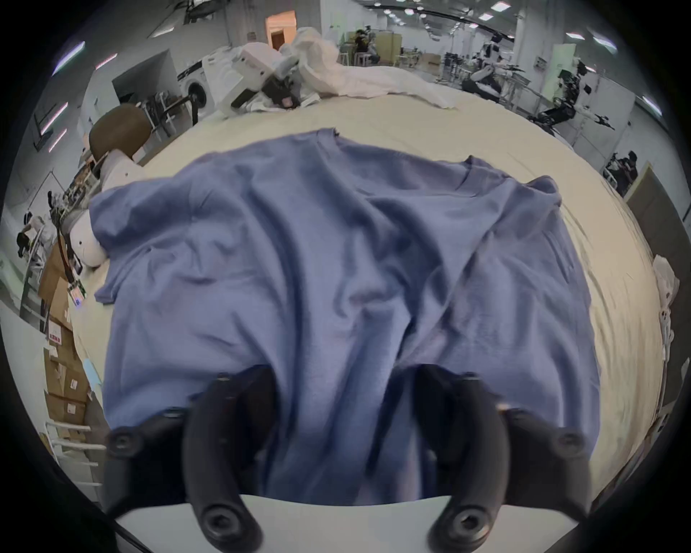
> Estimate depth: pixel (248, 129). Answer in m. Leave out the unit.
0.281
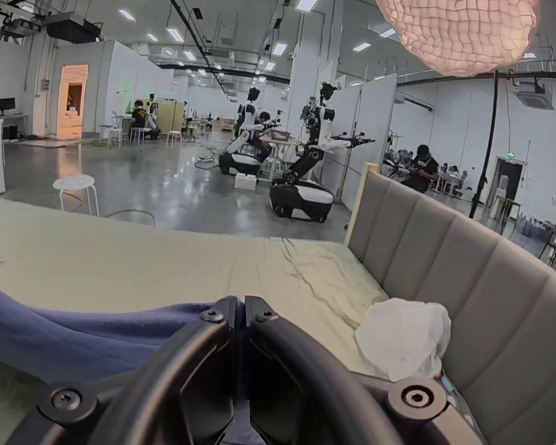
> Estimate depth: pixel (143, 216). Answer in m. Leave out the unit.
1.996
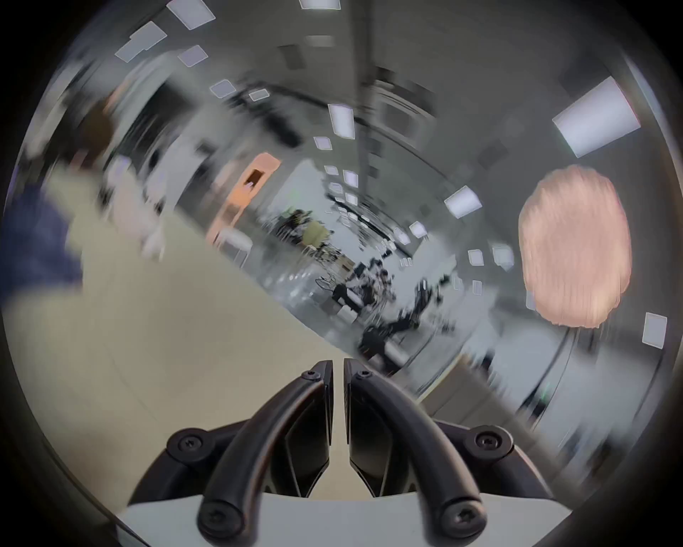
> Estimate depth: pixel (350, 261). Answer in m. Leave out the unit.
5.757
